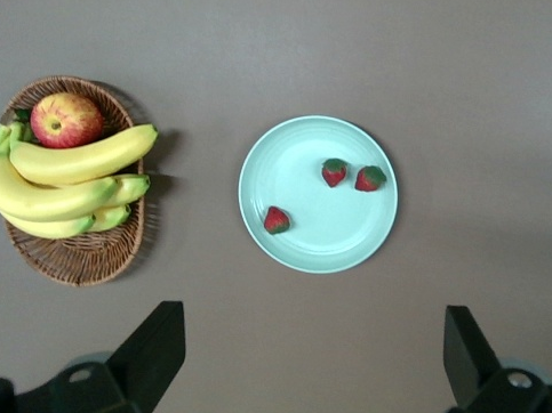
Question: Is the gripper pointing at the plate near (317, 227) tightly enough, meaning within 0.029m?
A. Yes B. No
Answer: B. No

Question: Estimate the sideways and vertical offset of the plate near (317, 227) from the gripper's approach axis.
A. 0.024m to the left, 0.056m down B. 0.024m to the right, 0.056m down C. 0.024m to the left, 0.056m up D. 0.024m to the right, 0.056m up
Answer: A. 0.024m to the left, 0.056m down

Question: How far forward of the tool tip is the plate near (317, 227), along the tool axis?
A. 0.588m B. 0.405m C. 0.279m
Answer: B. 0.405m

